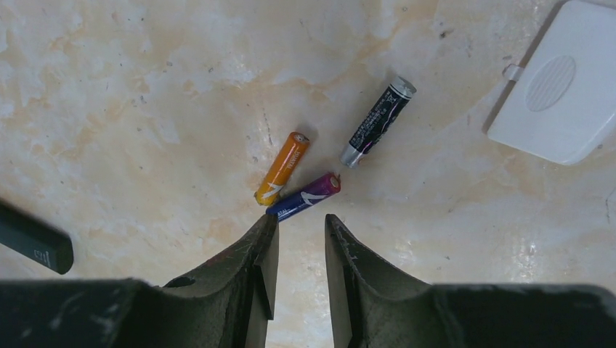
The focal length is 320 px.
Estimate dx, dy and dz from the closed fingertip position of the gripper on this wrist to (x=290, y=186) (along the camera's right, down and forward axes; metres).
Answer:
(-0.005, -0.015, 0.014)

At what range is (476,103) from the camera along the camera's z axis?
119 millimetres

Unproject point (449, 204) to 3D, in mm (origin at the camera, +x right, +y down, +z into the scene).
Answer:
(64, 13, 143)

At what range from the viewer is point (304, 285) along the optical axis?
0.648ft

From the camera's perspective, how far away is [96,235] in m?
0.24

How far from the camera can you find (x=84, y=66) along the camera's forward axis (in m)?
0.16

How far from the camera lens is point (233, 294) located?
6.1 cm

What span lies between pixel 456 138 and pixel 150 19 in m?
0.14

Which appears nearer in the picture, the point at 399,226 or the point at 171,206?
the point at 399,226

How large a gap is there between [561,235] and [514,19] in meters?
0.09

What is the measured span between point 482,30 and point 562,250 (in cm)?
10.3

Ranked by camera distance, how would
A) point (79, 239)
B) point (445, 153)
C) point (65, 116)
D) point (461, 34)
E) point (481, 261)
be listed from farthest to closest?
point (79, 239), point (65, 116), point (481, 261), point (445, 153), point (461, 34)

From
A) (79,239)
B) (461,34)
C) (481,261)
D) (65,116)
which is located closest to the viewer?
(461,34)

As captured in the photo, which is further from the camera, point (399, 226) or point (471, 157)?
point (399, 226)

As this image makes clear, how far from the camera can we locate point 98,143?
0.19 m

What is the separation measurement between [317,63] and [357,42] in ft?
0.06

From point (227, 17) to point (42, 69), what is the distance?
0.400 ft

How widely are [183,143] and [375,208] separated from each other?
10.7 cm

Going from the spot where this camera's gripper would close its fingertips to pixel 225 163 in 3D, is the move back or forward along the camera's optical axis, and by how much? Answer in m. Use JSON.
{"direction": "forward", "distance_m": 0.019}

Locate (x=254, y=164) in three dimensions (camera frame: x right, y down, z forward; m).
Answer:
(-0.028, -0.006, 0.163)

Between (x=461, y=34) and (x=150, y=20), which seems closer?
(x=461, y=34)

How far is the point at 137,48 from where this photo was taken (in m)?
0.15

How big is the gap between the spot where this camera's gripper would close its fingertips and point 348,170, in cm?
3.3

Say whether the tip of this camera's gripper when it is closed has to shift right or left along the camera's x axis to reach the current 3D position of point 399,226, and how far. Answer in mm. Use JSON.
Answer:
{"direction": "right", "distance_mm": 49}

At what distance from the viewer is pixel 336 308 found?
9.0 cm

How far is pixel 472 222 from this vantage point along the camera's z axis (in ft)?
0.47

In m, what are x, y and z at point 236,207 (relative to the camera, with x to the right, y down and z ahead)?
(-0.041, 0.018, 0.182)
